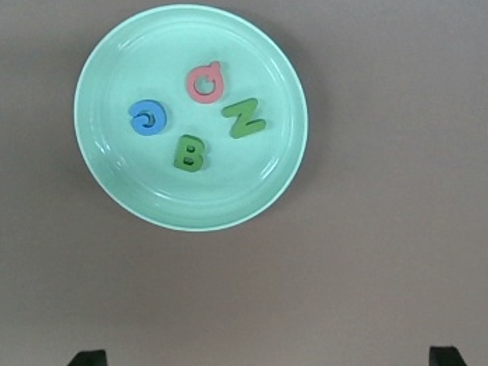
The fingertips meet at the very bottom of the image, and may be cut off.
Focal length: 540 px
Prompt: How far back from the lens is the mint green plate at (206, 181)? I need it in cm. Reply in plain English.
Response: Approximately 50.1 cm.

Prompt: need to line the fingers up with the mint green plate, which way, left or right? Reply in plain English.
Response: Going by the photo, left.

